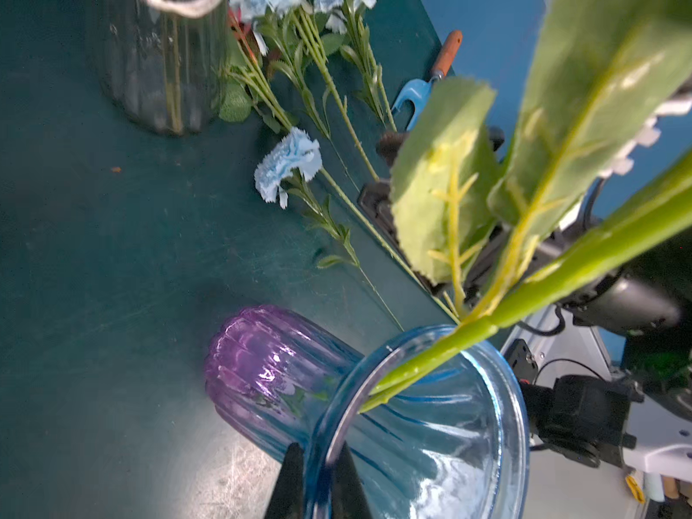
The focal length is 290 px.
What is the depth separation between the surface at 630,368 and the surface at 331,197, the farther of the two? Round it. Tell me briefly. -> That's about 5 inches.
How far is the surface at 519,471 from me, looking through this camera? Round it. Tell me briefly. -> Somewhere near 6 inches.
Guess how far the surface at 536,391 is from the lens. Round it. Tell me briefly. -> Estimated at 17 inches.
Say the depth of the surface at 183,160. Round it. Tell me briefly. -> It's roughly 10 inches from the lens.
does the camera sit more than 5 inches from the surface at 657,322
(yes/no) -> yes
